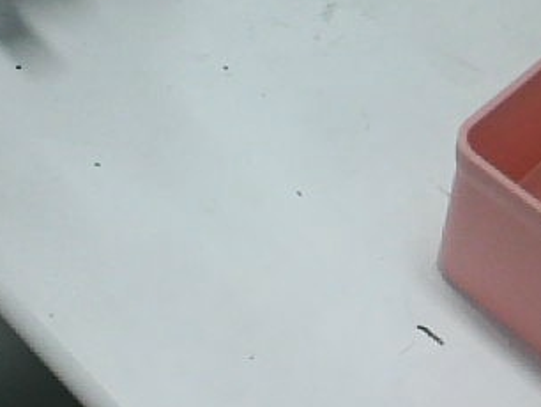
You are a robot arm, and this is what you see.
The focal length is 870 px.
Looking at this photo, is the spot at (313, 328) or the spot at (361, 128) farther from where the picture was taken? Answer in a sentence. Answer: The spot at (361, 128), it's more distant.
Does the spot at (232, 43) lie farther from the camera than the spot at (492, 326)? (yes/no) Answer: Yes
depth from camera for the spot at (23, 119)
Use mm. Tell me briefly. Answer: Somewhere near 475 millimetres.
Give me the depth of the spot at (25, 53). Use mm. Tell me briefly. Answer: Roughly 501 millimetres.
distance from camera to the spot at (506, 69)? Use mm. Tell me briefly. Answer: Somewhere near 511 millimetres.
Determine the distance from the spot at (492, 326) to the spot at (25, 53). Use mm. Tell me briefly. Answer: About 295 millimetres apart.
